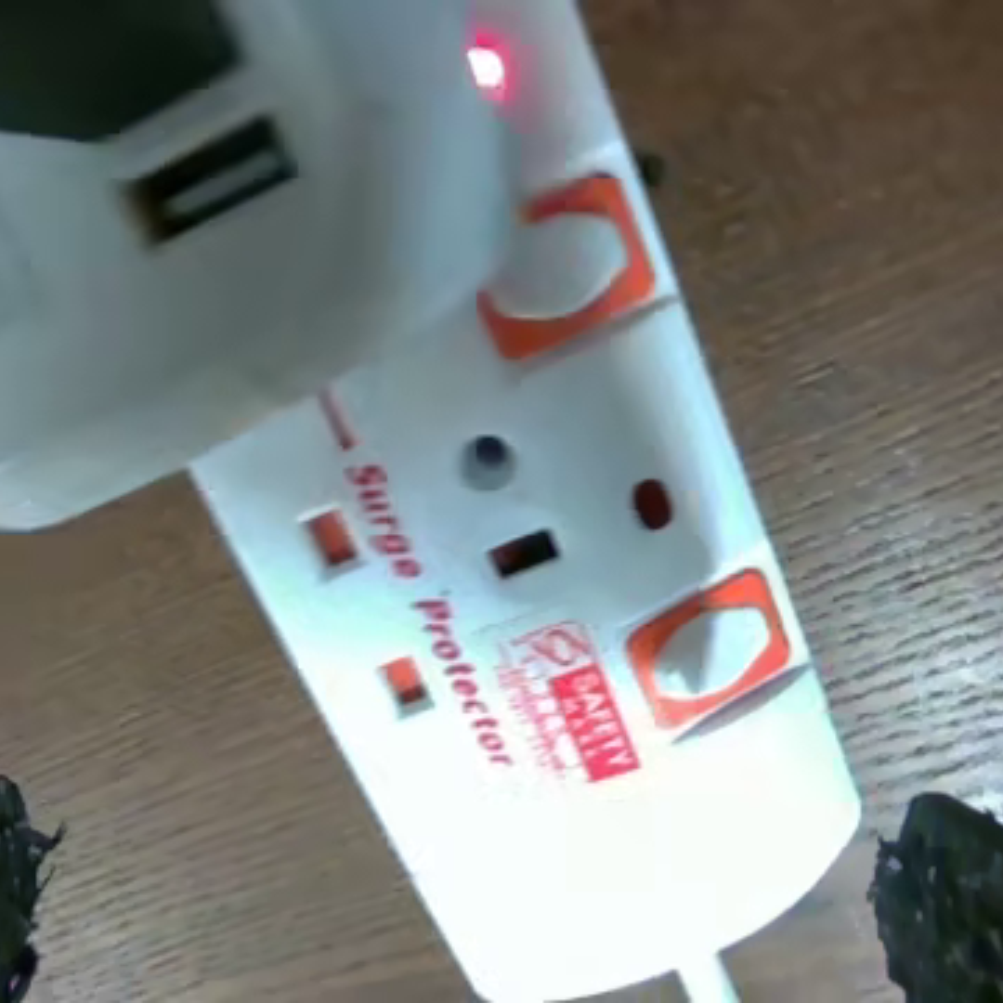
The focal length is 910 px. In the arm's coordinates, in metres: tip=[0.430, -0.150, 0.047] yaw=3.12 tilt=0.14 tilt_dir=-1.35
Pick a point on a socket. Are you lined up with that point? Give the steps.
Socket: at (533, 561)
Going straight down, the gripper lands at: (475, 698)
Gap right in the picture ~ 0.008 m
Gap up in the picture ~ 0.020 m
Picture right, in the arm's axes = (cos(yaw), sin(yaw)) = (cos(3.12), sin(3.12)) = (-1.000, 0.022)
Picture up, in the arm's axes = (-sin(yaw), cos(yaw)) = (-0.022, -1.000)
Move = gap right * picture right + gap up * picture up = 0.008 * (-1.000, 0.022) + 0.020 * (-0.022, -1.000) = (-0.008, -0.020) m
Goal = tip + move = (0.430, -0.150) + (-0.008, -0.020) = (0.422, -0.170) m
Distance to move = sqrt((-0.008)**2 + (-0.020)**2) = 0.022 m
Lined up (within 0.02 m)? 0.022 >= 0.02, so no
